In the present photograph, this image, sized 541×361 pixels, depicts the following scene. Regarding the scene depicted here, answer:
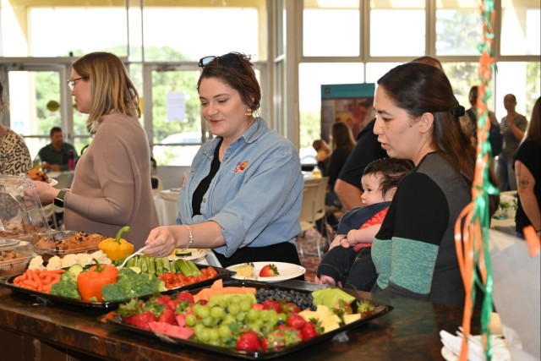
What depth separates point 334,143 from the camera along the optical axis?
26.9 feet

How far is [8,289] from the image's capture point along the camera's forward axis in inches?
90.7

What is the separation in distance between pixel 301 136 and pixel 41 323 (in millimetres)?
10712

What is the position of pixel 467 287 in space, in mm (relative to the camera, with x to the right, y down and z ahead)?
(254, 139, 950)

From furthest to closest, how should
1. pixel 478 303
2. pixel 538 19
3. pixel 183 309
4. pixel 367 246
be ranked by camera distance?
1. pixel 538 19
2. pixel 367 246
3. pixel 478 303
4. pixel 183 309

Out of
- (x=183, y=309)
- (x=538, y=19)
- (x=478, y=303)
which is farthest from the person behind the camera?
(x=538, y=19)

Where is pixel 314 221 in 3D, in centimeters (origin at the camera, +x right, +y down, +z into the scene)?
(49, 46, 811)

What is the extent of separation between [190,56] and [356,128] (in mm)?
3610

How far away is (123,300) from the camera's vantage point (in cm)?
191

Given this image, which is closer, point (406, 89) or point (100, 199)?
point (406, 89)

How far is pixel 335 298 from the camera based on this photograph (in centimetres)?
183

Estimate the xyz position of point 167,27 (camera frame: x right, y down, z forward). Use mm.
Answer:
(-1780, -2651, 12758)

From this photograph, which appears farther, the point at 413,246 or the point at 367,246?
the point at 367,246

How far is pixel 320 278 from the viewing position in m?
2.66

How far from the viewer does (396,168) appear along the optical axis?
2.89 metres

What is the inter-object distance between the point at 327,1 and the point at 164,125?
3.51m

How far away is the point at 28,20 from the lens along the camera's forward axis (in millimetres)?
12680

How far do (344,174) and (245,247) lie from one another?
133 cm

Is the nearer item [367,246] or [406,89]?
[406,89]

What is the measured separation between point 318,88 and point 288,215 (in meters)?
9.66

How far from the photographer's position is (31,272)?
87.7 inches

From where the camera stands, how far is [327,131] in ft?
35.1

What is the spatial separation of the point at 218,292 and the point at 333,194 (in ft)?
23.1
